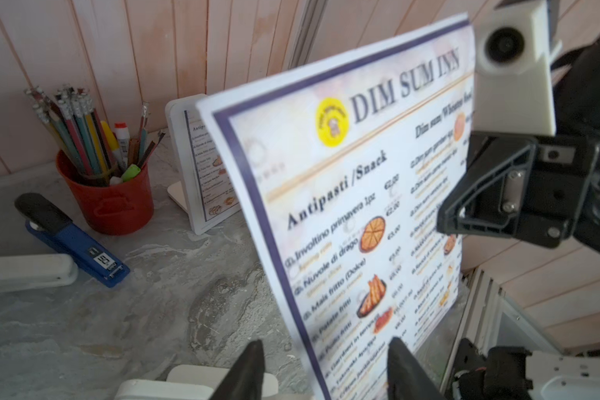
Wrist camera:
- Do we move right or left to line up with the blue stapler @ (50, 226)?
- Left.
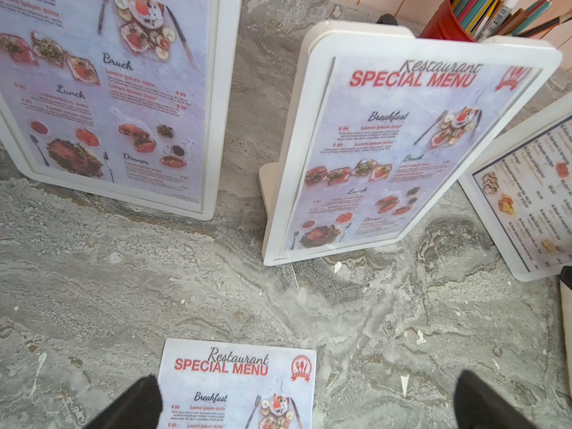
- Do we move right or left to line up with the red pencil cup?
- Right.
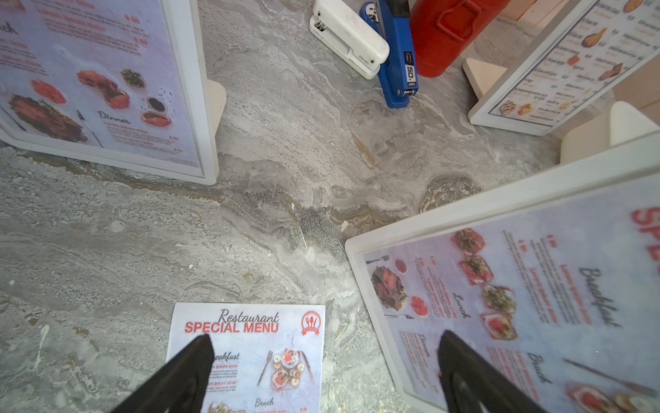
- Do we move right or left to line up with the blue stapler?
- Right.
